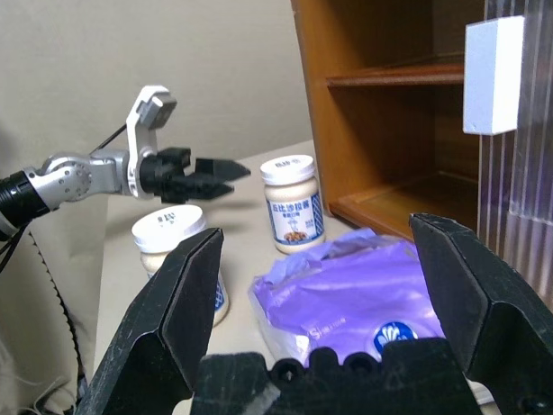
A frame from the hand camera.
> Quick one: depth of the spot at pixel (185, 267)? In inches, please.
roughly 3.3 inches
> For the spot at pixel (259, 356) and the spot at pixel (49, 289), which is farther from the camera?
the spot at pixel (49, 289)
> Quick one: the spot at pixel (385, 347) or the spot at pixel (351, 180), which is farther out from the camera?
the spot at pixel (351, 180)
